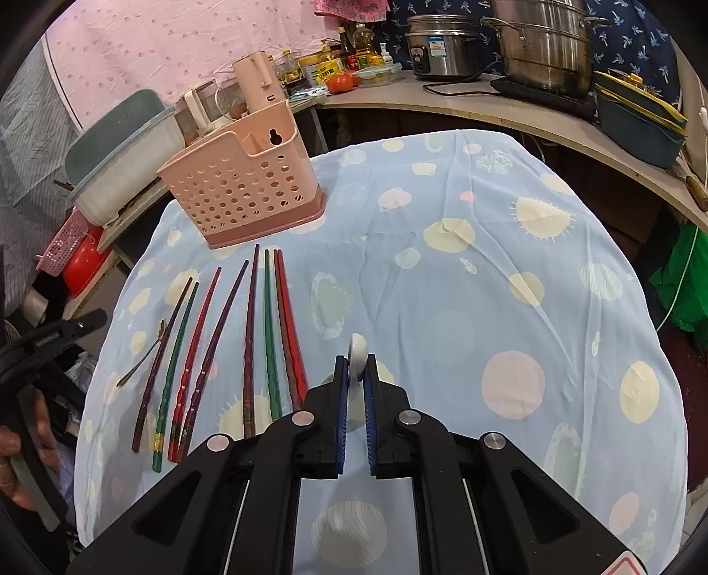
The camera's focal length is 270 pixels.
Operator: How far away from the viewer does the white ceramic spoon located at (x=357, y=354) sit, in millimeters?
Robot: About 125 millimeters
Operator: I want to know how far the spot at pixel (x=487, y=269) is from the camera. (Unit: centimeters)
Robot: About 21.4 centimeters
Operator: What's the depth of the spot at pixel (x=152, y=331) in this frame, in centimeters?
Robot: About 28.8 centimeters
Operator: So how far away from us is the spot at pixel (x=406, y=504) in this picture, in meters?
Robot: About 0.130 meters
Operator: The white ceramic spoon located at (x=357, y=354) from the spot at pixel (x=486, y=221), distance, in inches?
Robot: About 8.1 inches
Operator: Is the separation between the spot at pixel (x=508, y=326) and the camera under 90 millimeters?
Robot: No
